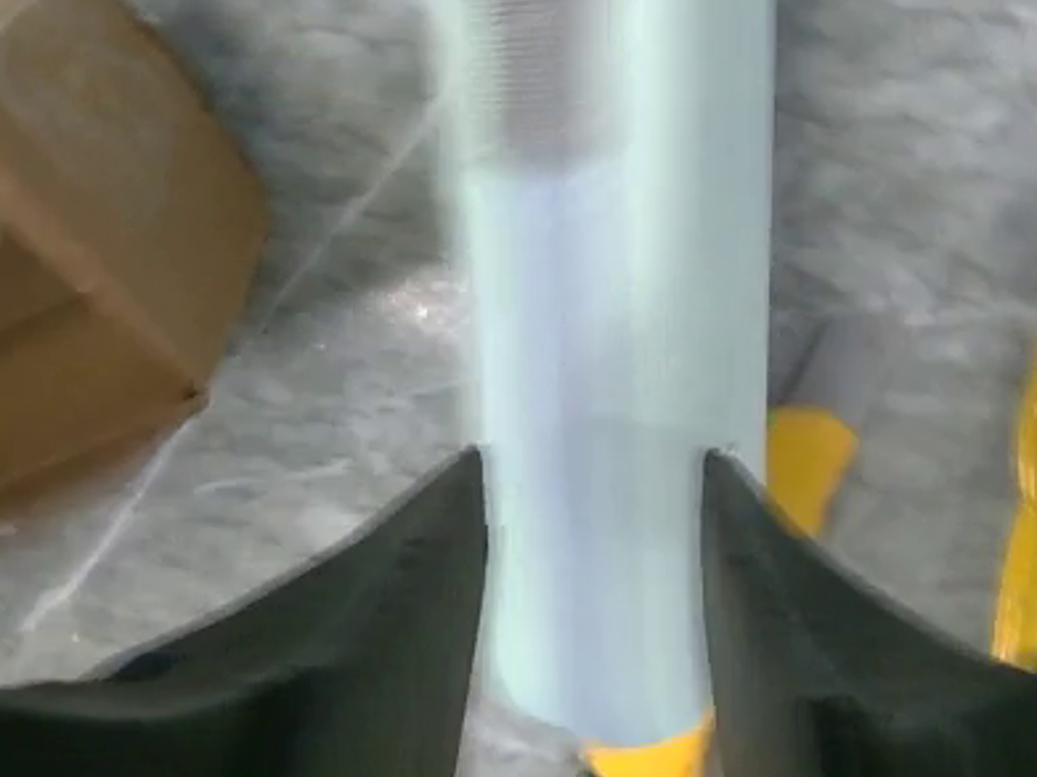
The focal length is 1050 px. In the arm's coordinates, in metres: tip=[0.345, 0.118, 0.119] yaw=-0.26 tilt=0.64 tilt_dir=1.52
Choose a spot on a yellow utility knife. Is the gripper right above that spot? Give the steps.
Yellow utility knife: pixel (828, 415)
Where the gripper would land: (641, 380)
Offset right in the image: about 0.037 m
Offset up in the image: about -0.023 m
Image right, in the arm's axes = (cos(yaw), sin(yaw)) = (cos(-0.26), sin(-0.26)) = (0.966, -0.257)
Image up, in the arm's axes = (-sin(yaw), cos(yaw)) = (0.257, 0.966)
Move = offset right * image right + offset up * image up = 0.037 * (0.966, -0.257) + (-0.023) * (0.257, 0.966) = (0.030, -0.032) m
Goal = tip + move = (0.345, 0.118) + (0.030, -0.032) = (0.375, 0.086) m
Length of the move = sqrt(0.030^2 + (-0.032)^2) = 0.044 m
Lined up (within 0.02 m)? 0.044 >= 0.02, so no
